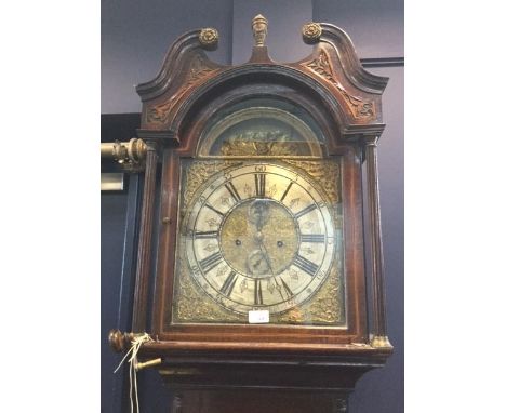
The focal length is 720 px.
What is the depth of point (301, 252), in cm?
127.3
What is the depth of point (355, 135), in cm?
127.7
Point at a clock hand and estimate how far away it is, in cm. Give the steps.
Position in the image: (265, 254)
Edges: (258, 238), (273, 275)
Span in the image = √((273 - 258)² + (275 - 238)²) = 40 px
Actual span ≈ 7.0 cm
Distance from the camera = focal length × actual span / span in the image = 720 × 7.0 / 40 = 126.0 cm
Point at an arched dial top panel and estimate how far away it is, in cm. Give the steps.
Position in the image: (262, 131)
Edges: (202, 132), (319, 130)
Span in the image = √((319 - 202)² + (132 - 130)²) = 117 px
Actual span ≈ 21.8 cm
Distance from the camera = focal length × actual span / span in the image = 720 × 21.8 / 117 = 134.2 cm
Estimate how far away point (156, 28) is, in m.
1.669
